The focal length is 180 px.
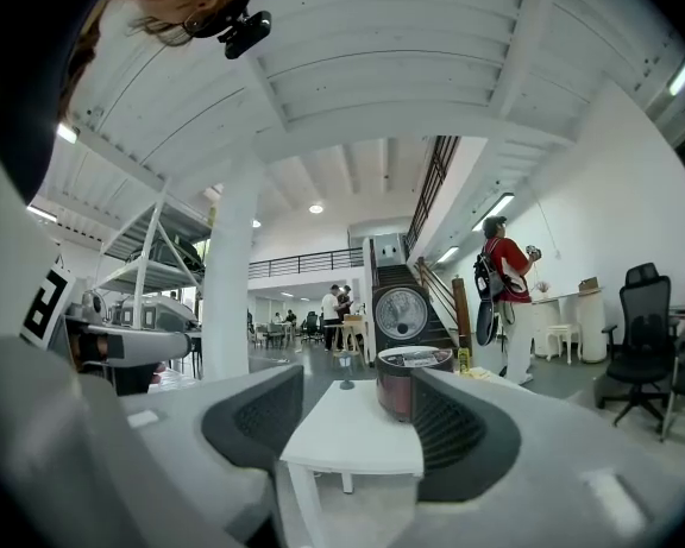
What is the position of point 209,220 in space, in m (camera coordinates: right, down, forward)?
(-1.119, -0.454, 1.313)

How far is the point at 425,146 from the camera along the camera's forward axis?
462.3 cm

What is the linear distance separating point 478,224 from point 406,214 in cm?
419.0

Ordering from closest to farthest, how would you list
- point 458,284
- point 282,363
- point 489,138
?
1. point 489,138
2. point 458,284
3. point 282,363

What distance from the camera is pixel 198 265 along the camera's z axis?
1.159 meters

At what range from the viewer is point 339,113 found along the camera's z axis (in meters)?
1.345

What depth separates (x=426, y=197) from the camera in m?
3.782

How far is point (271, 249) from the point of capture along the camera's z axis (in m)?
7.440

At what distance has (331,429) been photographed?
42.3 centimetres

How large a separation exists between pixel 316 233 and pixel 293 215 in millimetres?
1449

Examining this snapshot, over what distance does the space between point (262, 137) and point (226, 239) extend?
1.120 m

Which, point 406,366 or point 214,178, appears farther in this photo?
point 214,178

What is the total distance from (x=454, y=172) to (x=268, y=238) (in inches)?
287.14

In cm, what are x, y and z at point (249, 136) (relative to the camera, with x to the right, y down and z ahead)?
(-97.2, -141.6, 149.1)

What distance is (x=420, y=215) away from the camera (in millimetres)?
4437

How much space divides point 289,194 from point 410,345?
7.128 metres

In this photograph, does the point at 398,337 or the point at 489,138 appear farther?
the point at 489,138

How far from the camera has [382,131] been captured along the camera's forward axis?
1.303m

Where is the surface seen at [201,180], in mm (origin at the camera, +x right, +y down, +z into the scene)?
(-1545, -1028, 1575)

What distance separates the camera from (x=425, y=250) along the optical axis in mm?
4309

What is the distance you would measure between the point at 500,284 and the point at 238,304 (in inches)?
84.51

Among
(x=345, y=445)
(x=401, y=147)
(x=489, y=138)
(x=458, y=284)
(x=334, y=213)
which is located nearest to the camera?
(x=345, y=445)

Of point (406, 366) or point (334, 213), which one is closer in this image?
point (406, 366)
